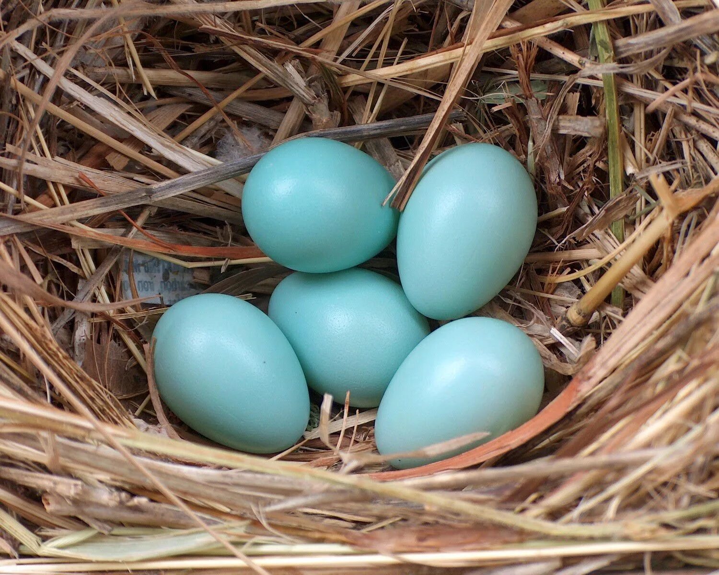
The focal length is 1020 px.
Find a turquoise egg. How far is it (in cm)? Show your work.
Location: (464, 230)
Opposite edges: (428, 316), (500, 148)
Size in pixels = √((500 − 428)² + (316 − 148)²) = 183 px
Actual size ≈ 2.9 cm
Distance from the camera = focal length × actual size / size in pixels = 1020 × 2.9 / 183 = 16.2 cm
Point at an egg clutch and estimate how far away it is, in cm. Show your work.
Location: (363, 304)
Opposite edges: (159, 388), (533, 235)
Size in pixels = √((533 − 159)² + (388 − 235)²) = 404 px
Actual size ≈ 6.4 cm
Distance from the camera = focal length × actual size / size in pixels = 1020 × 6.4 / 404 = 16.2 cm
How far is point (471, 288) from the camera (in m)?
0.161
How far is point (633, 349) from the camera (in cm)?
13.9
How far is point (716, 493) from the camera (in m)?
0.125
